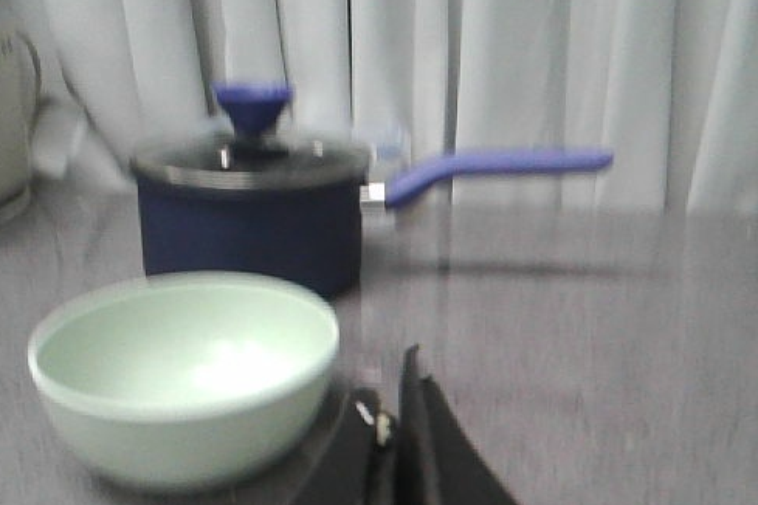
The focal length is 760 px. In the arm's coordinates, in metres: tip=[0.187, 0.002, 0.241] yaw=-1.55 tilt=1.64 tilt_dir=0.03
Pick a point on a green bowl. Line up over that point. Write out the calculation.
Green bowl: at (177, 381)
Where the gripper would land: below the picture
Error right in the picture: about -0.118 m
Error up in the picture: about 0.258 m
Picture right, in the arm's axes = (cos(yaw), sin(yaw)) = (cos(-1.55), sin(-1.55)) = (0.021, -1.000)
Picture up, in the arm's axes = (-sin(yaw), cos(yaw)) = (1.000, 0.021)
Move = error right * picture right + error up * picture up = -0.118 * (0.021, -1.000) + 0.258 * (1.000, 0.021) = (0.256, 0.123) m
New position = tip + move = (0.187, 0.002) + (0.256, 0.123) = (0.443, 0.125) m
Distance to move = sqrt(0.256^2 + 0.123^2) = 0.284 m
Lined up before moving (within 0.02 m)? 0.284 >= 0.02, so no
